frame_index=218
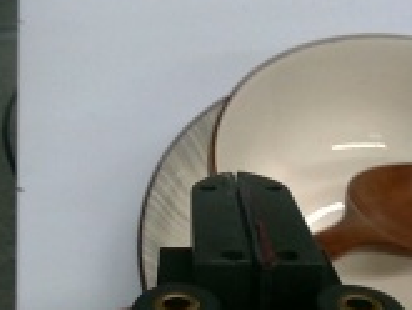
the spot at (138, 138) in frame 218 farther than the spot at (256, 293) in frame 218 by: 19.1 centimetres.
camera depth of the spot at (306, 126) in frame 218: 20.1 centimetres.
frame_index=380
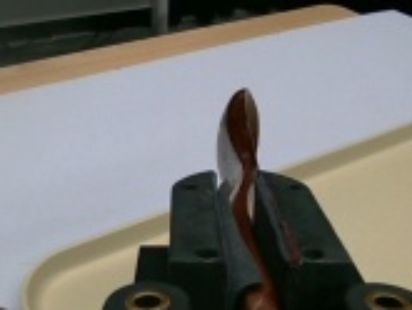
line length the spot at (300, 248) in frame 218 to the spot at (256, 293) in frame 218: 1.0 centimetres.
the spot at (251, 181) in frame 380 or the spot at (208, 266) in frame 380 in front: The spot at (208, 266) in frame 380.
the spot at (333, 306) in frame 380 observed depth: 7.7 centimetres.
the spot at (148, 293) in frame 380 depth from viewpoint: 7.4 centimetres.
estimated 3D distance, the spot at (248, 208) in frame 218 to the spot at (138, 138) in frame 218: 17.9 centimetres.
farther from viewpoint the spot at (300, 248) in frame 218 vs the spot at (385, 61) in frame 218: The spot at (385, 61) in frame 218.
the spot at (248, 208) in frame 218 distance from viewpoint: 9.5 centimetres.
